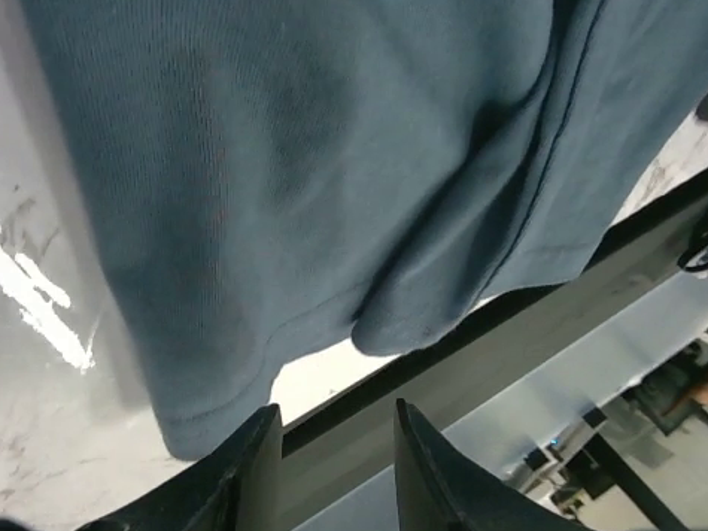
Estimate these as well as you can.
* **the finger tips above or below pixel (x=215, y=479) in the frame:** above
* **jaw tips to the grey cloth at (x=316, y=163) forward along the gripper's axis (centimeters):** 3.0
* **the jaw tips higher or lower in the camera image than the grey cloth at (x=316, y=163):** lower
